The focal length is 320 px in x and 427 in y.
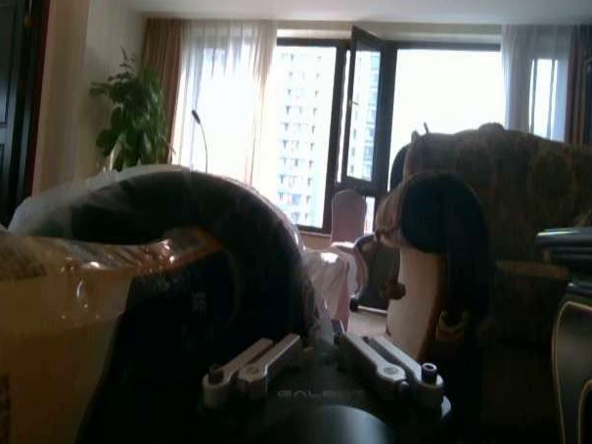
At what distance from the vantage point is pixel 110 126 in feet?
10.601

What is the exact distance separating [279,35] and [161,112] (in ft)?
5.196

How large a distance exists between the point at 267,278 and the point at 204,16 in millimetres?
4354

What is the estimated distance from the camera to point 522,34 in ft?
11.241

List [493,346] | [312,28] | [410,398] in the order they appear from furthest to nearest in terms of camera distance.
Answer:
[312,28] → [493,346] → [410,398]

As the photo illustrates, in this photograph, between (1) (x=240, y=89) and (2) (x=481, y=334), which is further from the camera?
(1) (x=240, y=89)

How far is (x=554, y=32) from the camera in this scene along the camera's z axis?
3.357 meters

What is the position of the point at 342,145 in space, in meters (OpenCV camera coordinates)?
(0.558, -0.691, 3.844)

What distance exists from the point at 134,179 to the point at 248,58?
402.3 centimetres

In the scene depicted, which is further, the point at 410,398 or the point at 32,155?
the point at 32,155

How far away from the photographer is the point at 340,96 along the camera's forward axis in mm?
3910

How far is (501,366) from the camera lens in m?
1.015

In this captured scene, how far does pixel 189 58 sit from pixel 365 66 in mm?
2188

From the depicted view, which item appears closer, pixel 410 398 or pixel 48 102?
pixel 410 398

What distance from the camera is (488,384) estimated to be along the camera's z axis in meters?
1.026

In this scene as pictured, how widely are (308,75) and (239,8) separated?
996 millimetres

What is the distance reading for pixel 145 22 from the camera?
401.8 centimetres

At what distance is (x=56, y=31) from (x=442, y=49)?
4172 mm

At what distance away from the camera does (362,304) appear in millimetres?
2777

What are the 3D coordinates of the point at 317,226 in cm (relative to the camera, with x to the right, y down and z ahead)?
(25.6, 4.0, 389.7)

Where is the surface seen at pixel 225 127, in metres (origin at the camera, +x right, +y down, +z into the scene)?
(-0.867, -0.866, 3.904)

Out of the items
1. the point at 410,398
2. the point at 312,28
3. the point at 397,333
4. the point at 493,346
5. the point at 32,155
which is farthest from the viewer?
the point at 312,28

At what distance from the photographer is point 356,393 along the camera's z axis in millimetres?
144
